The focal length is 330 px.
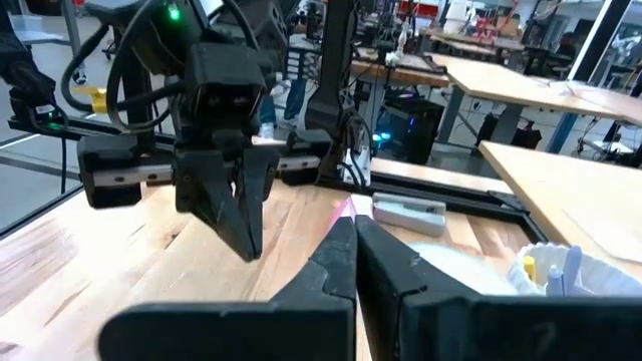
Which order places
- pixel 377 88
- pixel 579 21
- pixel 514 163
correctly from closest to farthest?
1. pixel 514 163
2. pixel 377 88
3. pixel 579 21

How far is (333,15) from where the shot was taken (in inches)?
18.71

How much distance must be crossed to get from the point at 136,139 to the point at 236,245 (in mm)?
96

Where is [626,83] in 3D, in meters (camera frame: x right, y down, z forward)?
(2.796, -0.862, 2.936)

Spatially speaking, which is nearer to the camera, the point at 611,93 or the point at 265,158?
the point at 265,158

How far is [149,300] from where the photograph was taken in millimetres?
341

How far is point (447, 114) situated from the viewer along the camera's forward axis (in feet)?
9.825

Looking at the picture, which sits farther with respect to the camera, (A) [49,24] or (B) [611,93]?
(A) [49,24]

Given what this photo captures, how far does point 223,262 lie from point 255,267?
0.134 ft

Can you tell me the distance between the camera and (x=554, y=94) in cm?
194.4

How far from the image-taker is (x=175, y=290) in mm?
357

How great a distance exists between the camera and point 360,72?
1947 mm

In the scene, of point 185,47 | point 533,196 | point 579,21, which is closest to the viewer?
point 185,47

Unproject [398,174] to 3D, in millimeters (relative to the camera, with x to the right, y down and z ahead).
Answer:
(159, -7, 655)

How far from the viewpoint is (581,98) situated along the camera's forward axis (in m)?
2.022

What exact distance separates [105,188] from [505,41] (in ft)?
15.050

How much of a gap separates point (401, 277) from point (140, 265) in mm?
400

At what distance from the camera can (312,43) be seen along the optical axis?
6.919 feet

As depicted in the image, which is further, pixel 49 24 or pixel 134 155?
pixel 49 24

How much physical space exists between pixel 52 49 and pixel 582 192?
386.0 cm

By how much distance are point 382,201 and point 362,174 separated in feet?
0.278

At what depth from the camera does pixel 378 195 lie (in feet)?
1.781

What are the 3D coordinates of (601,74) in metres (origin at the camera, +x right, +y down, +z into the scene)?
(2.643, -0.972, 3.017)
